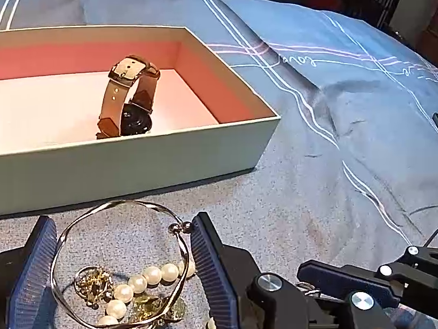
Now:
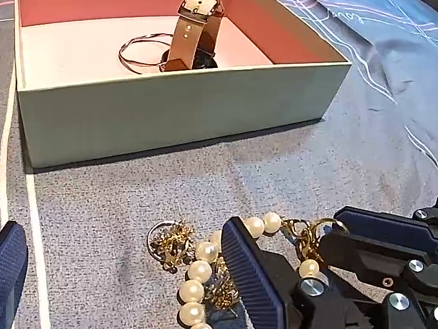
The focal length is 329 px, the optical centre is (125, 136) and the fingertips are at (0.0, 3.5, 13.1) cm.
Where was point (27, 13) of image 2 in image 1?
out of view
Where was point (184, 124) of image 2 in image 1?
[114, 180]
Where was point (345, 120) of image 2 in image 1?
[279, 168]
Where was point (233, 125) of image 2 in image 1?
[161, 179]
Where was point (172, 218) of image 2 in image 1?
[97, 263]
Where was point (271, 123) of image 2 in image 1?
[199, 176]
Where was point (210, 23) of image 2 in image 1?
[145, 83]
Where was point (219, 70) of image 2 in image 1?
[146, 134]
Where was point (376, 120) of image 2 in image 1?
[312, 166]
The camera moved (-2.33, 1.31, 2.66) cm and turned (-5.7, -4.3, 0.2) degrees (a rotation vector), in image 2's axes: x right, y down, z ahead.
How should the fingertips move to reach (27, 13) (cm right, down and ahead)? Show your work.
Match in image 1: out of view, so can't triangulate
Depth by eye ≈ 24.0 cm
Right of the camera ≈ -7.7 cm
Down from the camera ≈ -9.7 cm
Offset = (right, down, depth) - fingertips = (-7.7, -9.7, 24.0) - (0.0, 3.5, 13.1) = (-7.7, -13.2, 10.9) cm
If I closed now, would that point be between the fingertips? no
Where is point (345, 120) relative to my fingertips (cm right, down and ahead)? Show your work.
Match in image 1: (279, 168)
Lens distortion: too large to triangulate
Depth by eye ≈ 20.0 cm
Right of the camera ≈ 16.0 cm
Down from the camera ≈ -1.1 cm
Offset = (right, down, depth) - fingertips = (16.0, -1.1, 20.0) - (0.0, 3.5, 13.1) = (16.0, -4.6, 6.9) cm
If I closed now, would that point be between the fingertips? no
